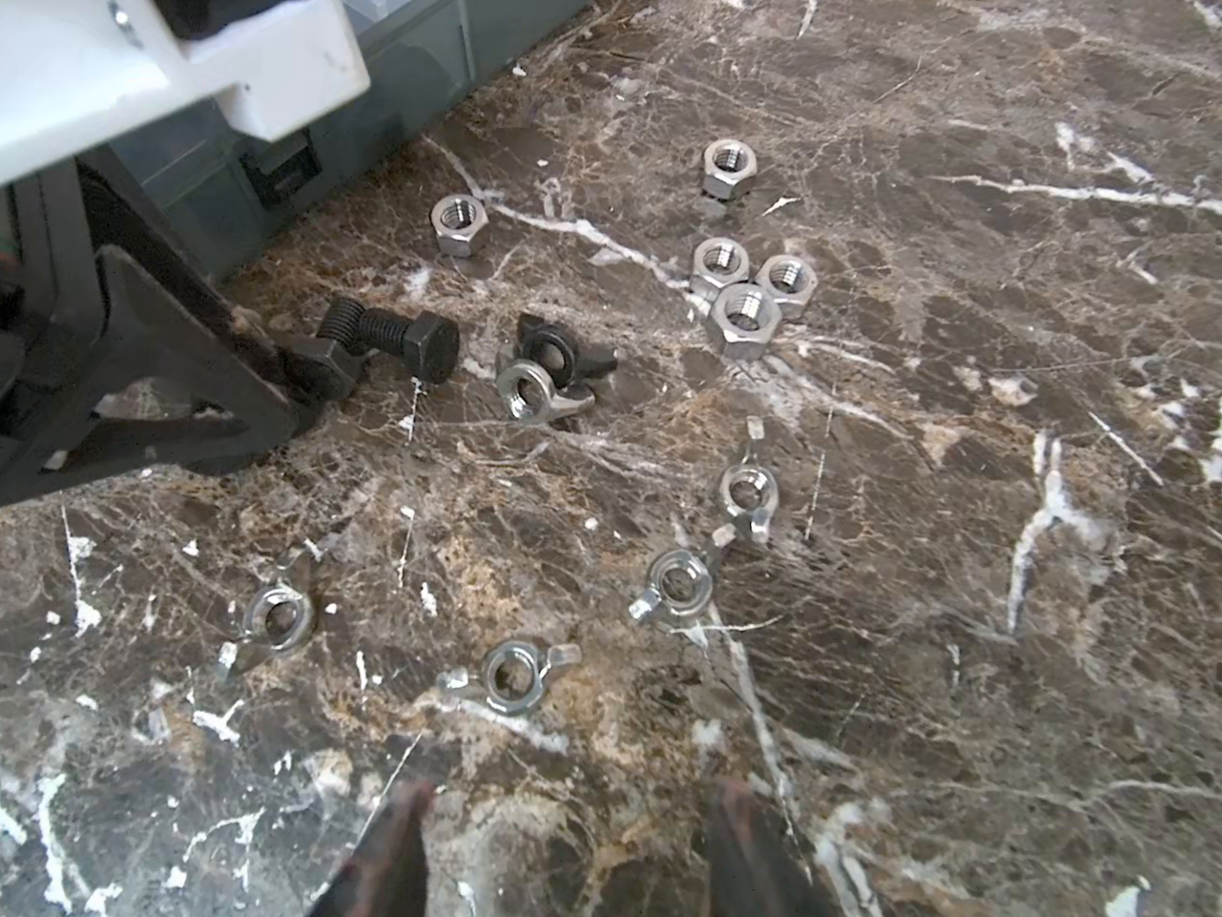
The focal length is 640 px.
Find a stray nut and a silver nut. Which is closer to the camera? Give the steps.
Stray nut: at (742, 318), depth ≈ 24.4 cm
Silver nut: at (730, 163), depth ≈ 27.3 cm
Depths: 24.4 < 27.3
Closer to the camera: stray nut
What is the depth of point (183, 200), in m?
0.213
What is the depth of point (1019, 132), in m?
0.283
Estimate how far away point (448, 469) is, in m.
0.220
